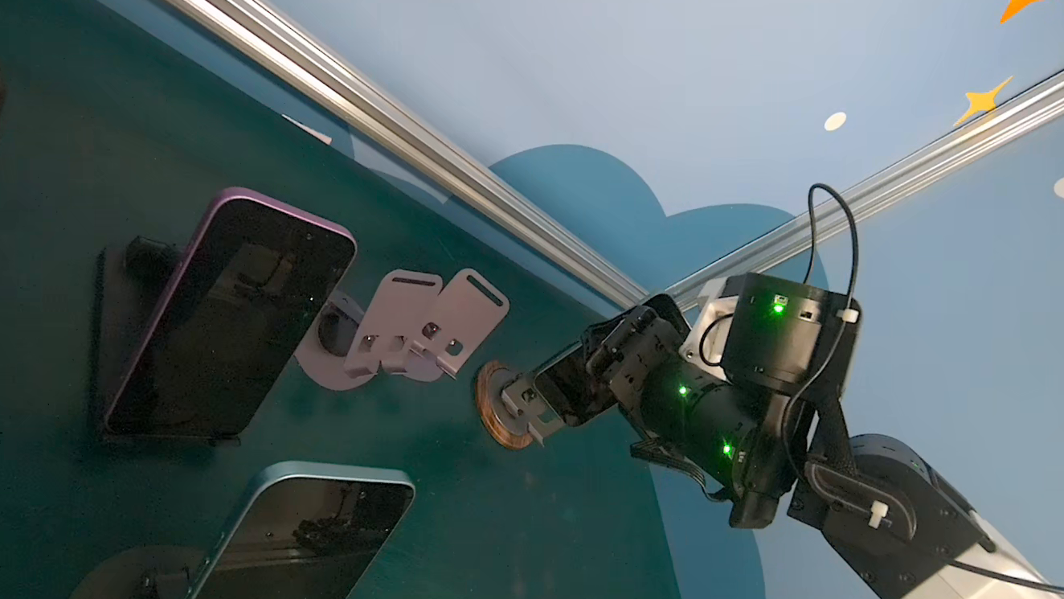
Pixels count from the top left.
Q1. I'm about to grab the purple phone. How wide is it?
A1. 2.7 in

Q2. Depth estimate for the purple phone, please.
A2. 10.1 in

